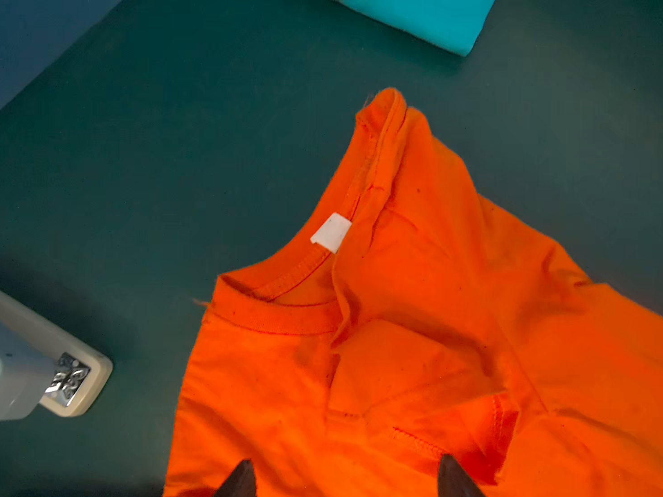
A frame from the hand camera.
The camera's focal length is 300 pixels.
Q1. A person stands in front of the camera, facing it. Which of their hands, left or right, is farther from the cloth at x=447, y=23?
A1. Right

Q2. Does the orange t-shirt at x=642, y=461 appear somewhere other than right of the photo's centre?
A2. No

